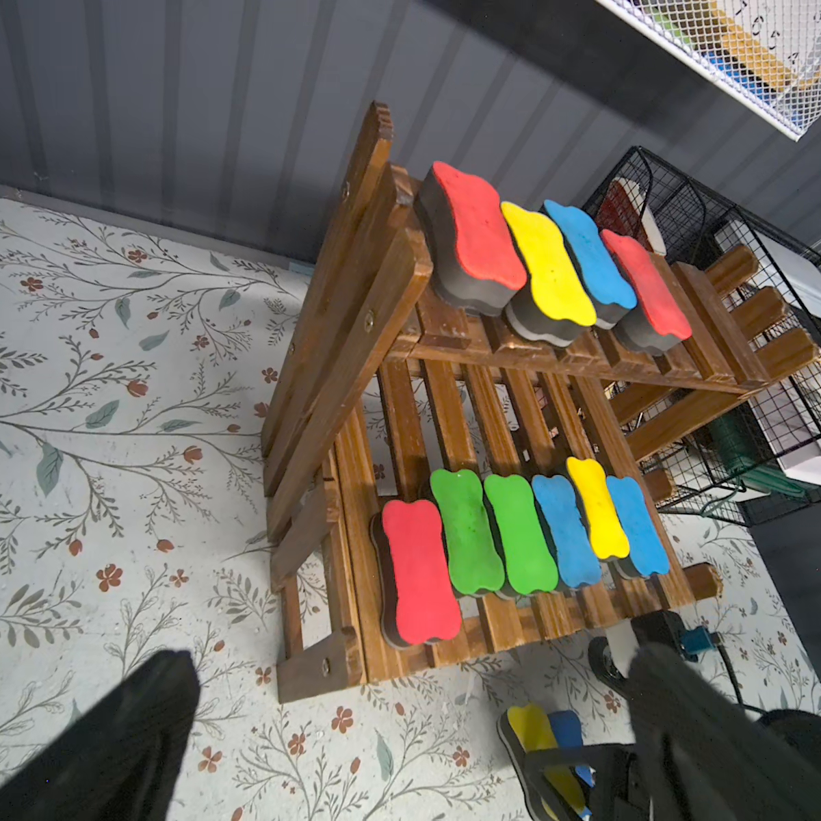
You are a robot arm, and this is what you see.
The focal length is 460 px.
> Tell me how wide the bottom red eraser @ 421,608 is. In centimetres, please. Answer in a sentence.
The bottom red eraser @ 421,608 measures 3.5 cm across.
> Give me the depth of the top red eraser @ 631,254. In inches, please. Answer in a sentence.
Along the camera's viewing axis, the top red eraser @ 631,254 is 10.0 in out.
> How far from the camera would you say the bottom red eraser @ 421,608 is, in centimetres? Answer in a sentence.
The bottom red eraser @ 421,608 appears at a camera distance of 23.0 cm.
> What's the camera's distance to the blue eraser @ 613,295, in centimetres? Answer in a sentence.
Along the camera's viewing axis, the blue eraser @ 613,295 is 22.3 cm out.
